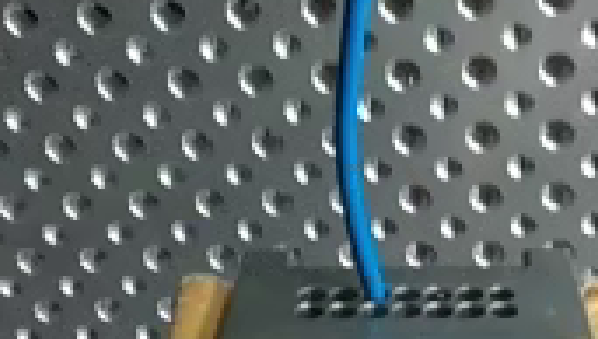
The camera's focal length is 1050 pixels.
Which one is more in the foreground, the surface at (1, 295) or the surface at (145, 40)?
the surface at (145, 40)
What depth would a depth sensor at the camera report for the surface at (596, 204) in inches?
11 in
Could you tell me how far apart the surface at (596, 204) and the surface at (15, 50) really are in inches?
6 in
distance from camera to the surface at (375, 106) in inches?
11 in
